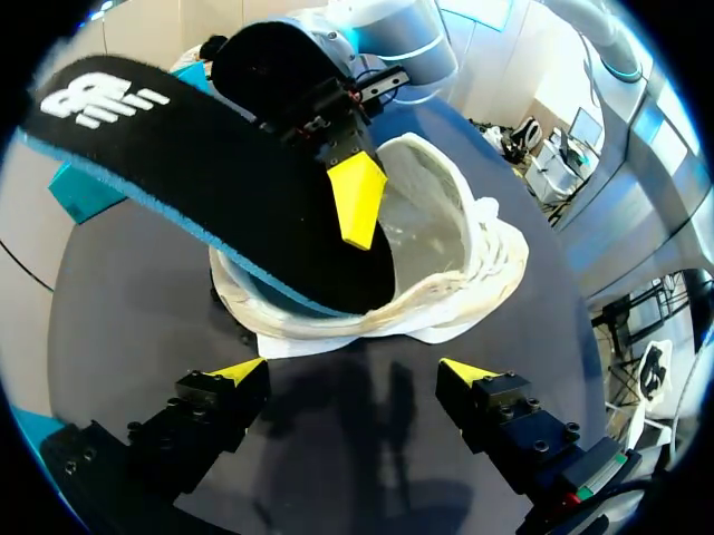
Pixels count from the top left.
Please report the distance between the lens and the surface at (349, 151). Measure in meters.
roughly 0.096 meters

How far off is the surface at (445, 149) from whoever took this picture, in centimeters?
roughly 35.8 centimeters

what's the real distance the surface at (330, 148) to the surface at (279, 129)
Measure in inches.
roughly 2.3 inches

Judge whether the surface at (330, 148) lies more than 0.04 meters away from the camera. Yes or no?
yes

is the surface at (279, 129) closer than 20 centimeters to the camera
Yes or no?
yes

